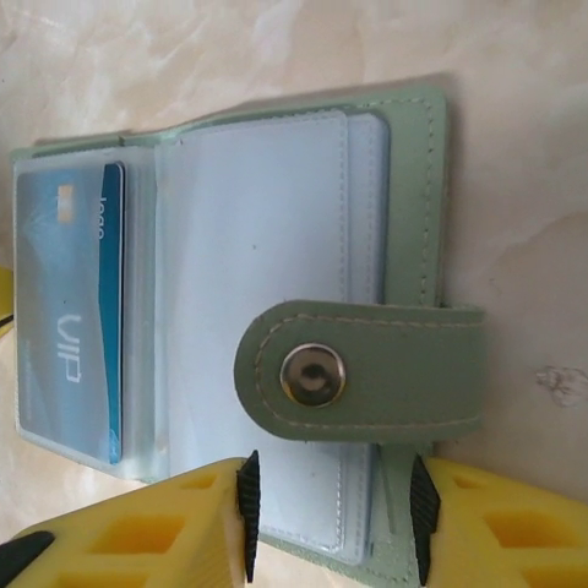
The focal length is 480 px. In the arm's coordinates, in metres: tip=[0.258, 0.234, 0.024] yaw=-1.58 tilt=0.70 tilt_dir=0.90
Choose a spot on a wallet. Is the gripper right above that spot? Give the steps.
Wallet: at (229, 272)
Going straight down, the gripper lands at: (358, 466)
Error right in the image ≈ -0.031 m
Error up in the image ≈ 0.041 m
Image right, in the arm's axes = (cos(yaw), sin(yaw)) = (cos(-1.58), sin(-1.58)) = (-0.009, -1.000)
Image up, in the arm's axes = (-sin(yaw), cos(yaw)) = (1.000, -0.009)
Move = error right · image right + error up · image up = -0.031 · (-0.009, -1.000) + 0.041 · (1.000, -0.009) = (0.041, 0.031) m
Goal = tip + move = (0.258, 0.234) + (0.041, 0.031) = (0.299, 0.265) m
Length of the move = √(0.041² + 0.031²) = 0.051 m
Lined up (within 0.02 m)? 0.051 ≥ 0.02, so no
